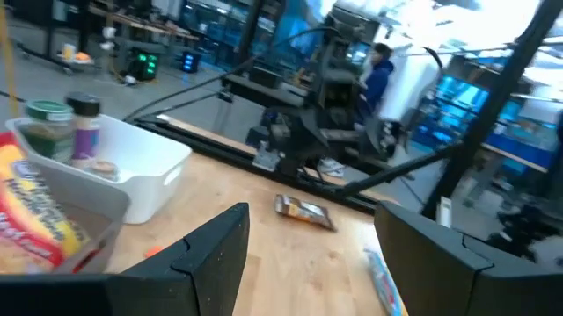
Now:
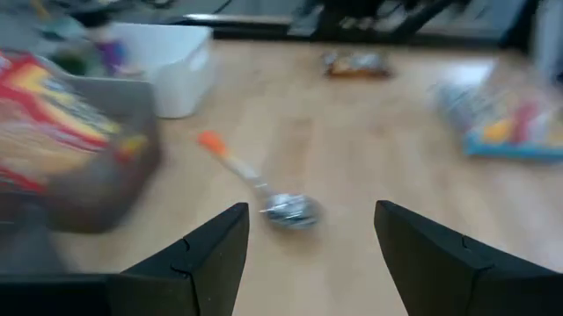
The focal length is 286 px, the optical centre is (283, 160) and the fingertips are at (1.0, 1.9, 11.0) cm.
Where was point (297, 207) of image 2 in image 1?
out of view
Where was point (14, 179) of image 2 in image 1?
out of view
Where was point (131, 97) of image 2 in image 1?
[100, 201]
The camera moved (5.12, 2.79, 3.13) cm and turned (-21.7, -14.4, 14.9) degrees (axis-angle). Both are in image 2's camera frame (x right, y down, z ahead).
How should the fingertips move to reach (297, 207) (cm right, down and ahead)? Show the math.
Same point in image 1: out of view, so can't triangulate
Estimated depth: about 25.1 cm
Right of the camera = (x - centre x) * depth / focal length = (297 - 283) * 25.1 / 286 = 1.2 cm
Down from the camera = (y - centre y) * depth / focal length = (207 - 160) * 25.1 / 286 = 4.1 cm
From the fingertips = (right, down, depth) - fingertips = (1.2, 4.1, 25.1) - (1.0, 1.9, 11.0) = (0.2, 2.2, 14.1) cm
Would closing now pinch that exact spot? no
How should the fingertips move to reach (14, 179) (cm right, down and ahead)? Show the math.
Same point in image 1: out of view, so can't triangulate
Estimated depth: about 22.6 cm
Right of the camera: about -21.6 cm
Down from the camera: about 1.5 cm
From the fingertips = (right, down, depth) - fingertips = (-21.6, 1.5, 22.6) - (1.0, 1.9, 11.0) = (-22.6, -0.4, 11.6) cm
Would closing now pinch that exact spot? no
